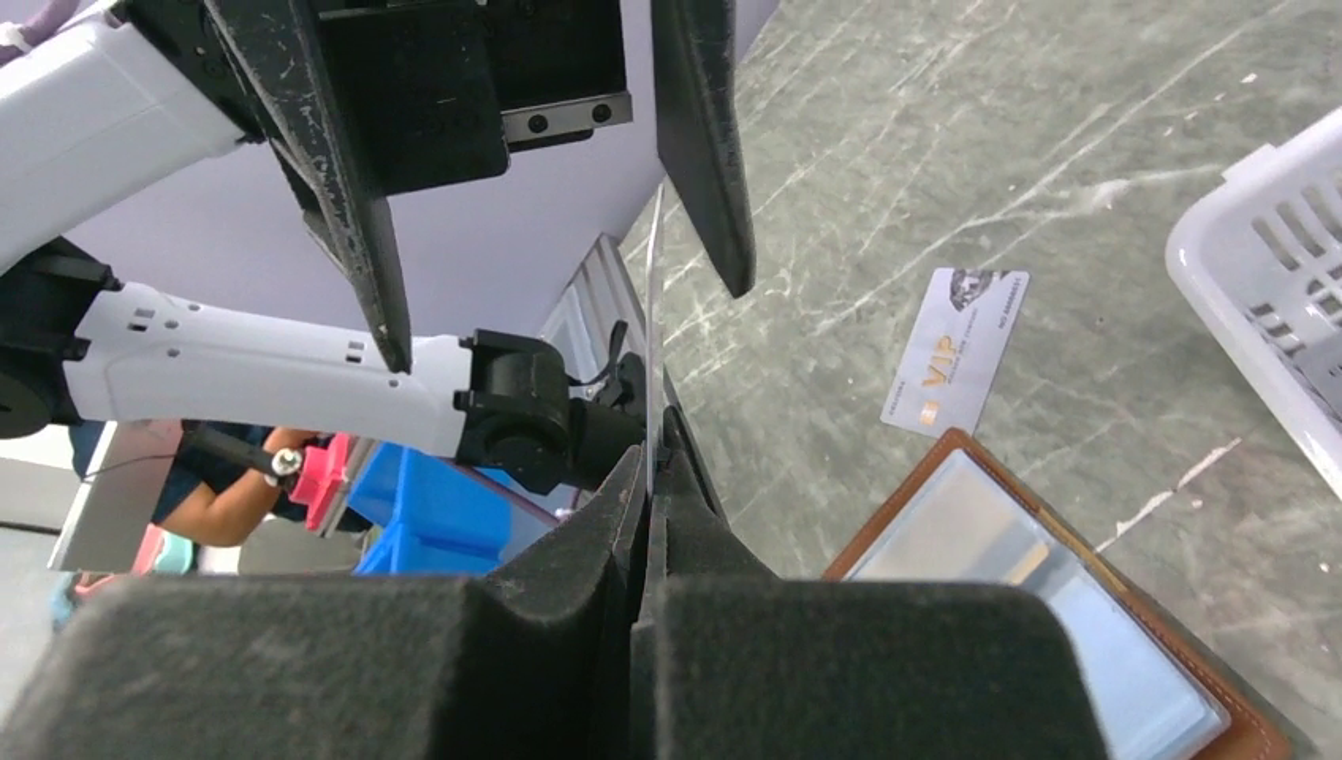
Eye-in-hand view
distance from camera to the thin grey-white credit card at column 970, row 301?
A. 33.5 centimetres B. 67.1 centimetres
A. 33.5 centimetres
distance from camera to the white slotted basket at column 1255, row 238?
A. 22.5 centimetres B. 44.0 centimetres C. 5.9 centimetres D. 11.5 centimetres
A. 22.5 centimetres
